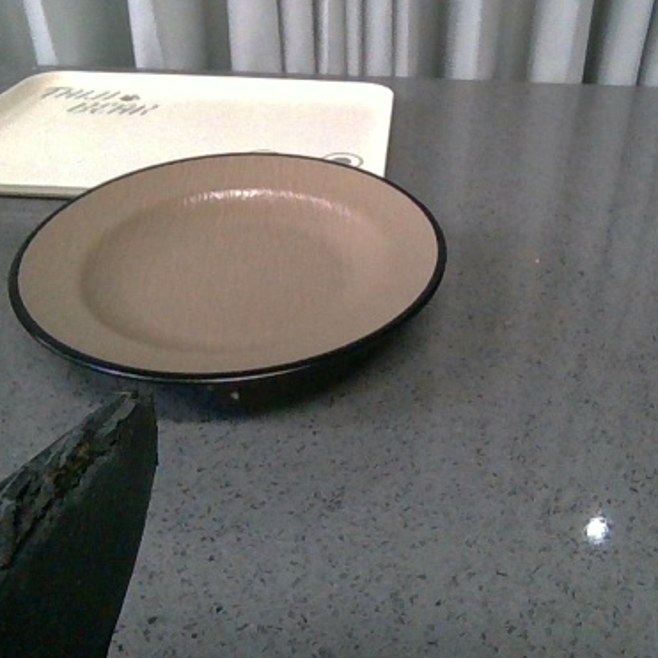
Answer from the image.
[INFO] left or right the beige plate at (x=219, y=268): left
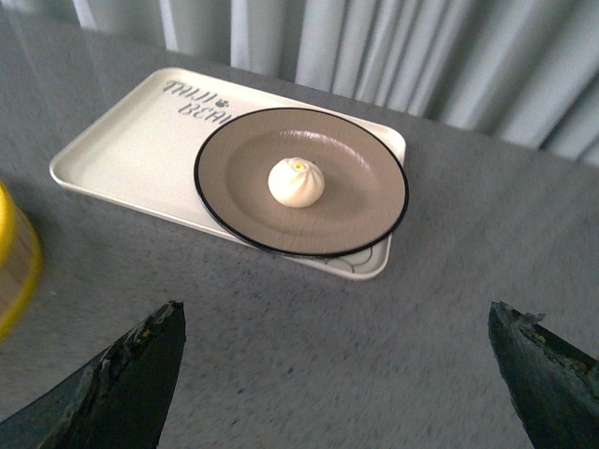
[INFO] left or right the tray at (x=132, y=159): left
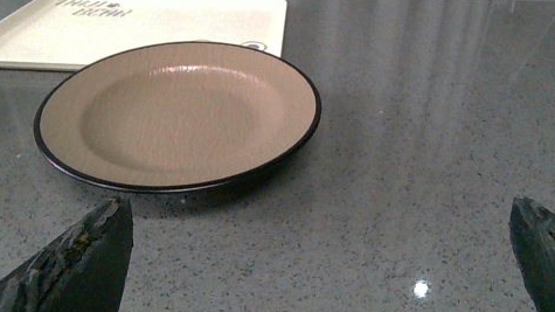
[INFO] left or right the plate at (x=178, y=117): left
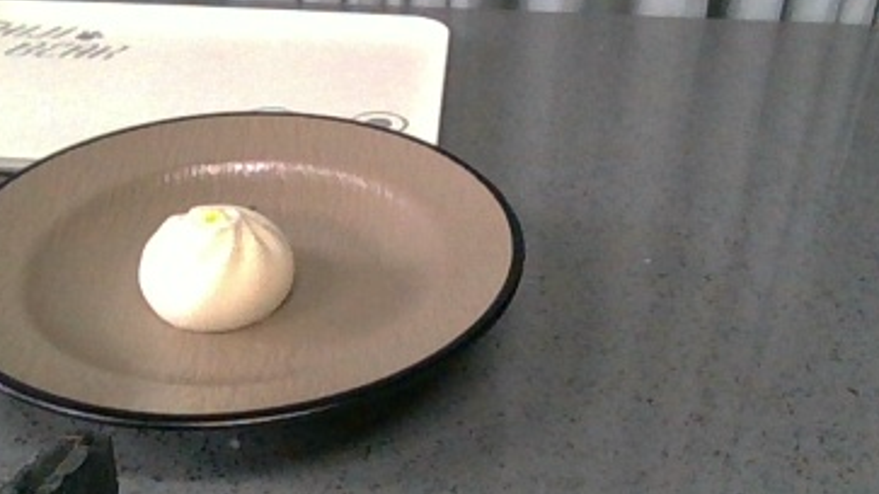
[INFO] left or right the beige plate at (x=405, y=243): left
